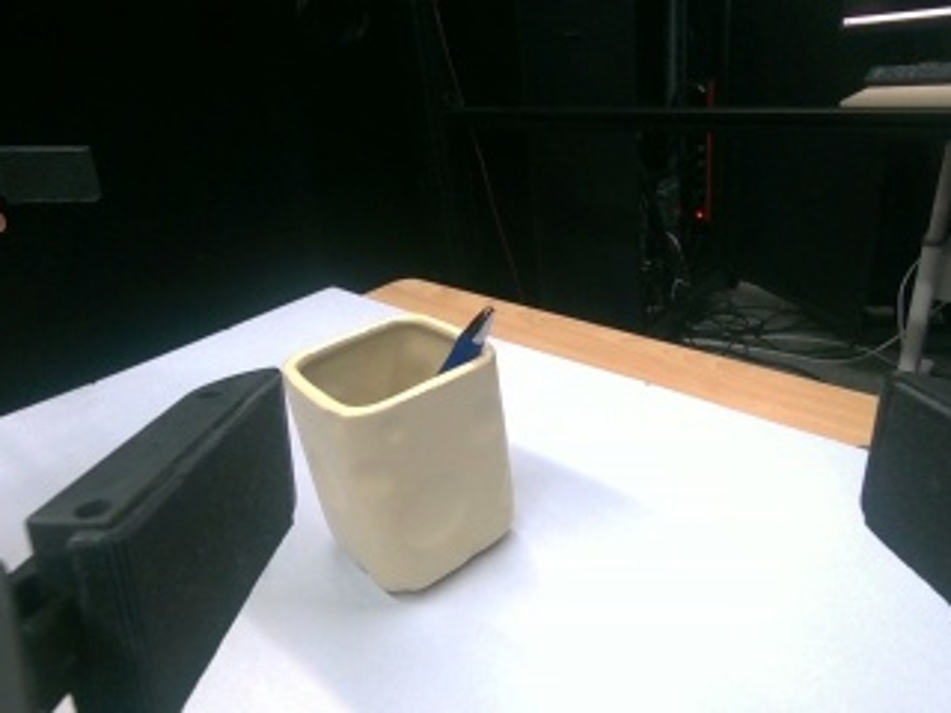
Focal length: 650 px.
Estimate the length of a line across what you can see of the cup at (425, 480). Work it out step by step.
True size ≈ 12.8 cm
Opposite edges: (374, 327), (455, 570)
Apparent size = √((455 - 374)² + (570 - 327)²) = 256 px
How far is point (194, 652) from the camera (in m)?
0.07
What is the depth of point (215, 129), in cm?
128.8
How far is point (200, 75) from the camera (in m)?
1.24
